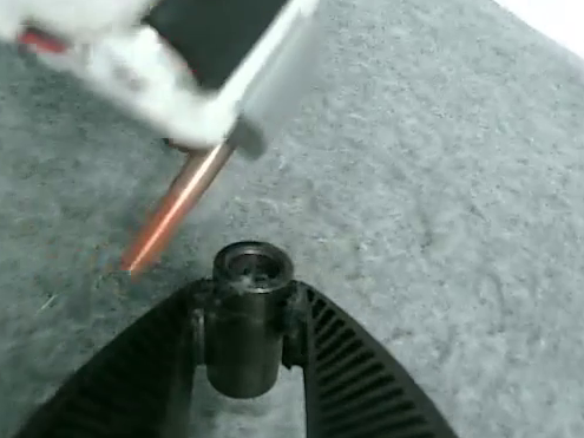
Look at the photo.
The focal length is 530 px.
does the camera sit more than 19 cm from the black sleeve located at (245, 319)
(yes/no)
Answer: no
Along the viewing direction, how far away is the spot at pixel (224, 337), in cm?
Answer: 11.6 cm
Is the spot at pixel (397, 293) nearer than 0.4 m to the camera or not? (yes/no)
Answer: yes
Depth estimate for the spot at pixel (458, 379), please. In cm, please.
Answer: 20.7 cm
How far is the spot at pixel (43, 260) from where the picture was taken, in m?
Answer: 0.180 m
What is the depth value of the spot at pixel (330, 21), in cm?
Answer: 31.9 cm
